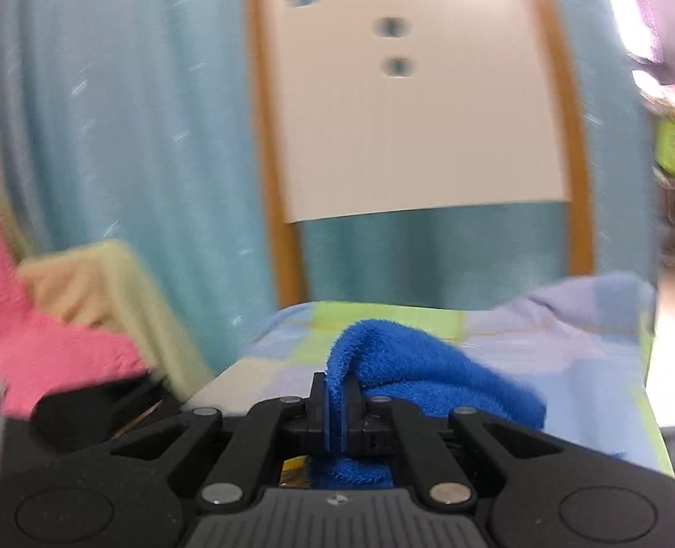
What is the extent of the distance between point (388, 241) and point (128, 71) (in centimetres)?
64.4

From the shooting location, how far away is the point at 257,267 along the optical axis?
0.713 meters

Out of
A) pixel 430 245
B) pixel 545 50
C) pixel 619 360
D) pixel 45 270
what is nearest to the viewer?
pixel 619 360

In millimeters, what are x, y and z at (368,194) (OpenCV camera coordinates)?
(35, -90, 433)

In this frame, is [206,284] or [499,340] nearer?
[499,340]

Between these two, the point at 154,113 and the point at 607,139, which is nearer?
the point at 607,139

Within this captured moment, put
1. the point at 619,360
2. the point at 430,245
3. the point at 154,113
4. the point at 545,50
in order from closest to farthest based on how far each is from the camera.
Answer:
the point at 619,360
the point at 545,50
the point at 430,245
the point at 154,113

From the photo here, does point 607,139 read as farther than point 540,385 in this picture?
Yes

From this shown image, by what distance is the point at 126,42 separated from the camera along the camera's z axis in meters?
0.631

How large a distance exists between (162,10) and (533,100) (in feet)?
2.258

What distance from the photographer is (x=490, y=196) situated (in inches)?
14.76

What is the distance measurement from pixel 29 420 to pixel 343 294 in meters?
0.536

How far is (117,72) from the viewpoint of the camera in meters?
0.665

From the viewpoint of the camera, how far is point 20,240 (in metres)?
0.851

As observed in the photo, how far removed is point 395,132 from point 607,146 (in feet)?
0.925

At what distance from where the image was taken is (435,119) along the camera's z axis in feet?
1.246

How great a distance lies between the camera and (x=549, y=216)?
42.6 centimetres

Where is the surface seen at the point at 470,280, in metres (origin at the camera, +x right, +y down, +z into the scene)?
(0.182, 0.008, 0.510)

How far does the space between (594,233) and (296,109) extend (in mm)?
365

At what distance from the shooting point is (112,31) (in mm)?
635

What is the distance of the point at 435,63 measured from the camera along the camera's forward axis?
1.195 ft

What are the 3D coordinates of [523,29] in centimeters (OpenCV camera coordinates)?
(19.3, -25.6, 31.2)

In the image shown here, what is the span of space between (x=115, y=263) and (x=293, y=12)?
0.482 m
